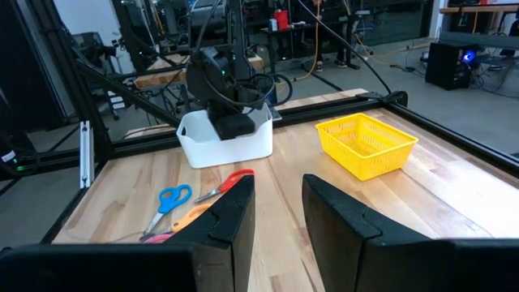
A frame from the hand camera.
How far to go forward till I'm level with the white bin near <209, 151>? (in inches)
15.6 in
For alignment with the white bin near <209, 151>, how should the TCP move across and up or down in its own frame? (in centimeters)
left by 10.9 cm and down by 14.5 cm
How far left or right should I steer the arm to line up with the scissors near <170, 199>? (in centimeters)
left by 16.5 cm
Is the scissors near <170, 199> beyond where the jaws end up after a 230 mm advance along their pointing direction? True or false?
true
